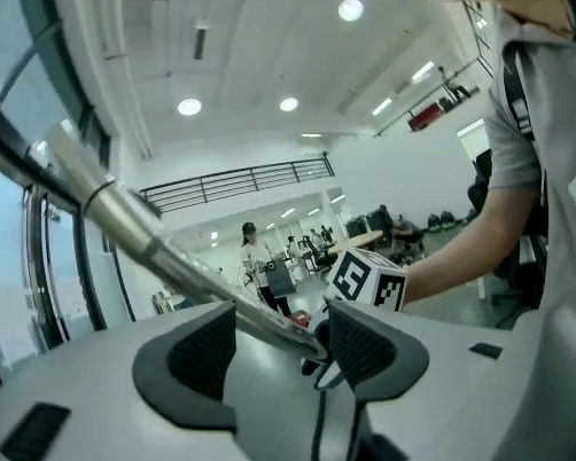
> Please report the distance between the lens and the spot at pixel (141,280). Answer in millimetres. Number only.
2771
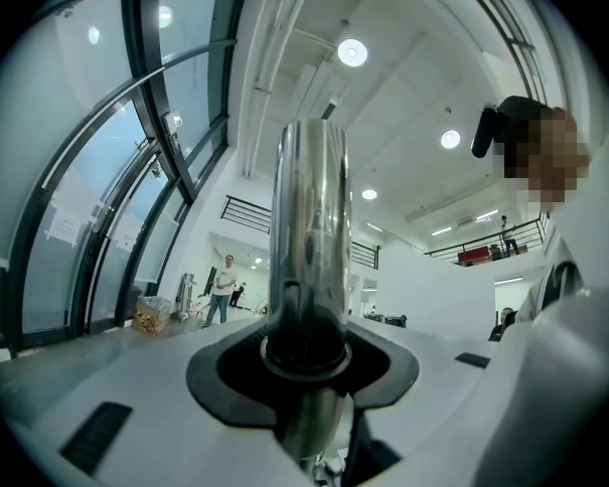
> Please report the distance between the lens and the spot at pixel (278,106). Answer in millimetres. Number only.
3589
